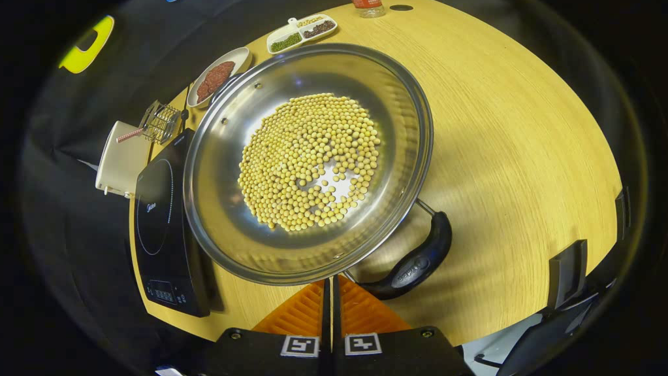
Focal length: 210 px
### What is the depth value of point column 162, row 161? Use cm.
30.5 cm

### What is the distance between the camera and point column 434, row 212? Use cm.
17.0 cm

### In this picture, how far from the camera is point column 239, row 306? Use cm.
22.9 cm

